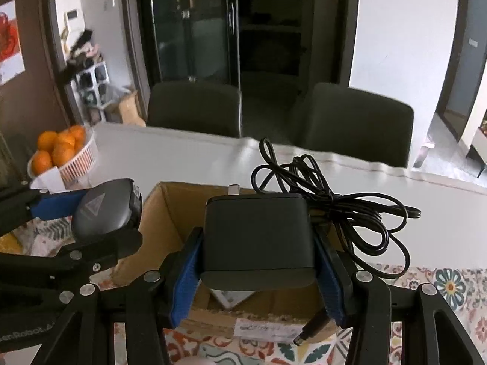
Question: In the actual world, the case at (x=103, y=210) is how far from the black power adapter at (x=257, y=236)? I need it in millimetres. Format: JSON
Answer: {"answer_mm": 99}

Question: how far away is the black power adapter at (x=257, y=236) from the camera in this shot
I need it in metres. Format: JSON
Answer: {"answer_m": 0.103}

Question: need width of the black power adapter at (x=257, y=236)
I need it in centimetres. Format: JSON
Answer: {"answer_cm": 5.1}

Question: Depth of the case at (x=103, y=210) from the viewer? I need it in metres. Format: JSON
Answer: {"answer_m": 0.121}

